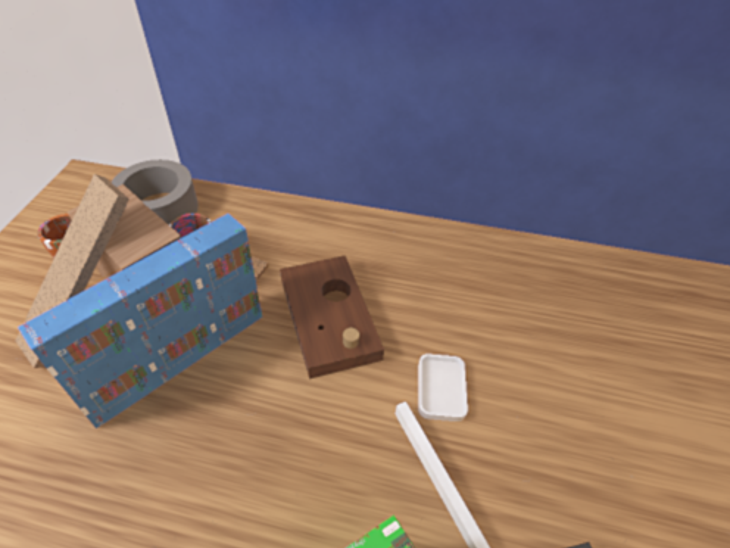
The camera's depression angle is 48°.
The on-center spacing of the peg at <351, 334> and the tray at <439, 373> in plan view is 10.7 centimetres.
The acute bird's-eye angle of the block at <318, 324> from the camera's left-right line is 72°.
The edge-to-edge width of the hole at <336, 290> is 3.5 centimetres.
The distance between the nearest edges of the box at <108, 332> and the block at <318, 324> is 3.3 centimetres.
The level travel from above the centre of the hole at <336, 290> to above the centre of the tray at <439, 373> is 16.4 centimetres.
